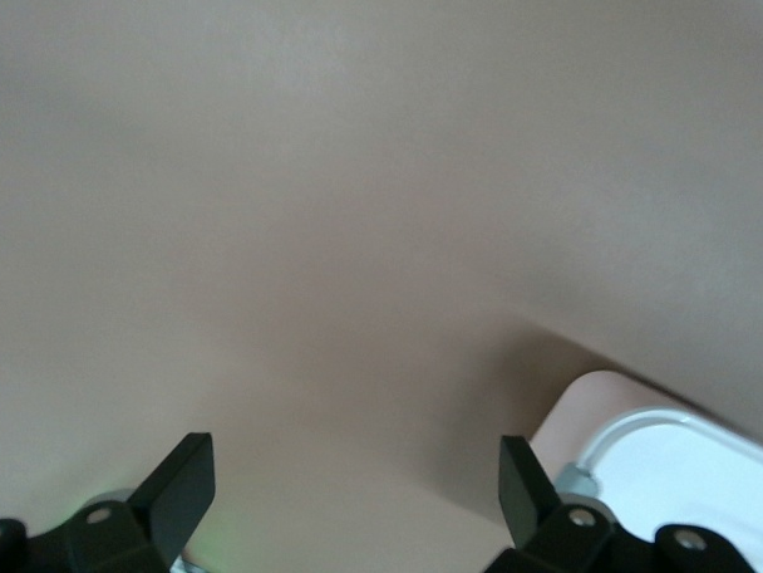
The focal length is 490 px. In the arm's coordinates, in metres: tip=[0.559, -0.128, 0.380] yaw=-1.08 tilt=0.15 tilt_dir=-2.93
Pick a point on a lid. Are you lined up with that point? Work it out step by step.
Lid: pixel (665, 466)
Spot straight below the gripper: (391, 255)
Gap right in the picture ≈ 0.240 m
Gap up in the picture ≈ -0.164 m
Picture right, in the arm's axes = (cos(yaw), sin(yaw)) = (cos(-1.08), sin(-1.08)) = (0.471, -0.882)
Picture up, in the arm's axes = (-sin(yaw), cos(yaw)) = (0.882, 0.471)
Move = gap right · picture right + gap up · picture up = 0.240 · (0.471, -0.882) + (-0.164) · (0.882, 0.471) = (-0.032, -0.289) m
New position = tip + move = (0.559, -0.128) + (-0.032, -0.289) = (0.527, -0.417) m
Length of the move = √((-0.032)² + (-0.289)²) = 0.291 m
Lined up (within 0.02 m)? 0.291 ≥ 0.02, so no
